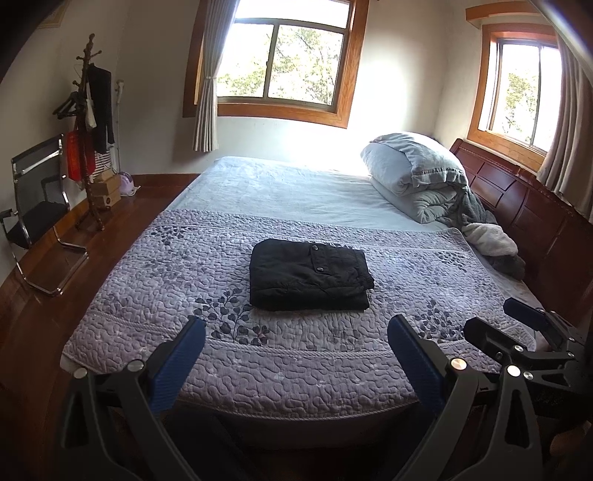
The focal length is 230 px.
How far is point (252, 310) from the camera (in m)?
0.54
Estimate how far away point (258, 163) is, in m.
1.59
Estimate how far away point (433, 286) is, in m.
0.71
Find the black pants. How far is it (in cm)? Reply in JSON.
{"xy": [310, 276], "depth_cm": 57.9}
